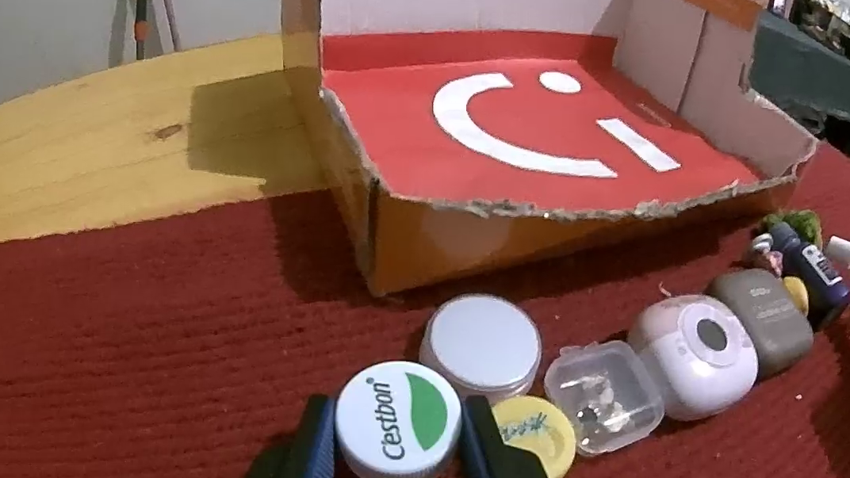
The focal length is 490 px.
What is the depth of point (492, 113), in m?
0.282
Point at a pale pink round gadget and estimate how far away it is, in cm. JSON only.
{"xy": [695, 364], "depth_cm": 13.6}
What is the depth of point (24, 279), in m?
0.175
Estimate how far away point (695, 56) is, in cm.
28.1
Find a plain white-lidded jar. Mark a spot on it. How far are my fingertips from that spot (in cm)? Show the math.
Where the fingertips would meet: at (397, 413), depth ≈ 13.1 cm
Plain white-lidded jar: at (482, 349), depth ≈ 15.1 cm
Ahead = object depth − fingertip depth = 15.1 − 13.1 = 2.0 cm
Right of the fingertips ≈ 2.7 cm
Down from the fingertips ≈ -1.5 cm
Straight-line distance = √(ahead² + right² + down²) = √(2.0² + 2.7² + (-1.5)²) = 3.7 cm
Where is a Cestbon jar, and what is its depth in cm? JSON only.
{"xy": [399, 434], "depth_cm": 11.2}
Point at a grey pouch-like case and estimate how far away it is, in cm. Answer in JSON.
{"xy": [763, 319], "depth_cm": 15.5}
